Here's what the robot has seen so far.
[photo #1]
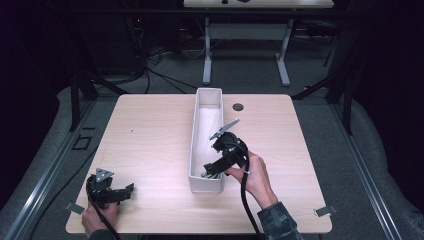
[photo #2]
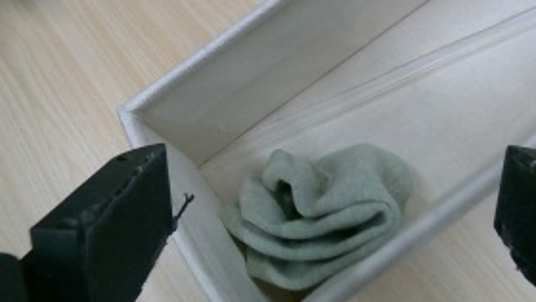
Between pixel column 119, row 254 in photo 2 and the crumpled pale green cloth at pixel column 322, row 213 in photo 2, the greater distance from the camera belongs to the crumpled pale green cloth at pixel column 322, row 213 in photo 2.
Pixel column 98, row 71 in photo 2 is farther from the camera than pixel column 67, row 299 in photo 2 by 214 mm.
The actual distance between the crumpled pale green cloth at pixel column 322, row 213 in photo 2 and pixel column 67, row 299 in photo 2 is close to 97 mm.
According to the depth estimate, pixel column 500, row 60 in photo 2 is 238 mm from the camera.
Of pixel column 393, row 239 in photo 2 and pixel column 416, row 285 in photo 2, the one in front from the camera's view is pixel column 393, row 239 in photo 2.
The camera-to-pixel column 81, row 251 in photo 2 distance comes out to 64 mm.
